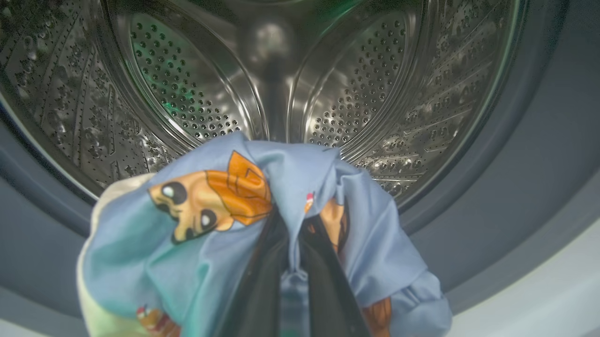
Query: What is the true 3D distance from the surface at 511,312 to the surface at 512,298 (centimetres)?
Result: 1.1cm.
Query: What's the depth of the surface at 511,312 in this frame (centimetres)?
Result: 13.3cm.
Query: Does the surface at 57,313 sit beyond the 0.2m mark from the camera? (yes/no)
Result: No.
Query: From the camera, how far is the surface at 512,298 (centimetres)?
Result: 13.1cm.
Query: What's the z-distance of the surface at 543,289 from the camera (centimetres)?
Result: 12.5cm.
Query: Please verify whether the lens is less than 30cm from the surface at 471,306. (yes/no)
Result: Yes.
